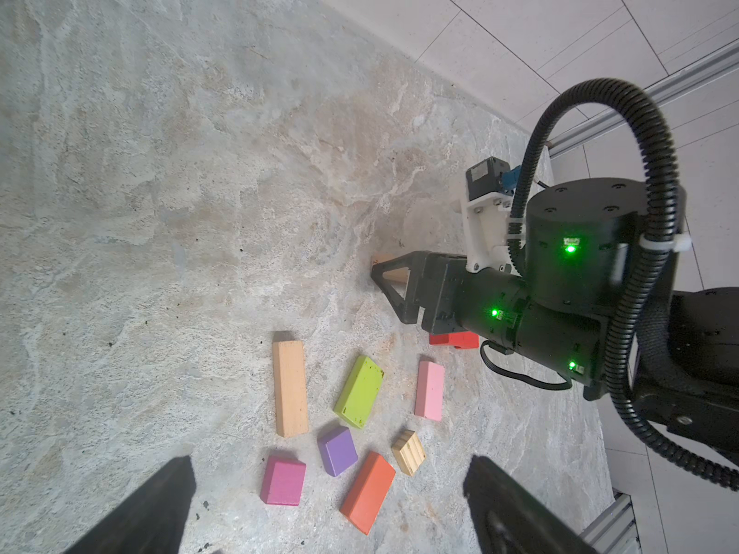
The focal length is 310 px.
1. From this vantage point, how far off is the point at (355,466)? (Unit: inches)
11.7 inches
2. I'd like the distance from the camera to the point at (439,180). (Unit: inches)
19.3 inches
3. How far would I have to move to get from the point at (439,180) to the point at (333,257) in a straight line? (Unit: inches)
9.5 inches
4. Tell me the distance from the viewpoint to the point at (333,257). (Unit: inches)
13.1 inches
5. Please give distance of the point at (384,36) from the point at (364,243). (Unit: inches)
12.3 inches
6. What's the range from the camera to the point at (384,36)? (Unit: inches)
18.8 inches
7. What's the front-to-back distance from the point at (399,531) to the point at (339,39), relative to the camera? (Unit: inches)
3.8 inches
